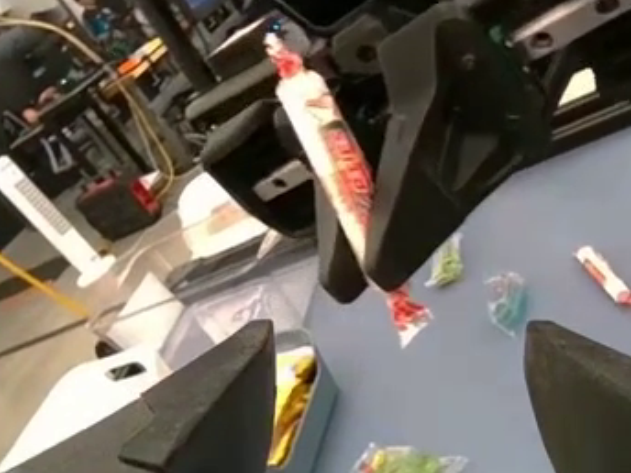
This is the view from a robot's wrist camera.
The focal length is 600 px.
In camera coordinates, the point at (142, 349) has a depth of 23.1 inches.
The point at (50, 134) has a depth from the camera of 180.4 inches.
Seen from the camera, the point at (241, 92) lies at a depth of 43.3 inches.
The distance from the camera to the point at (428, 246) comes out to 6.4 inches.
Looking through the camera, the point at (531, 426) is about 14.6 inches away.
Relative to the camera, the point at (177, 145) sits at a depth of 185.5 inches.
The distance from the camera to the point at (85, 13) is 187.4 inches.
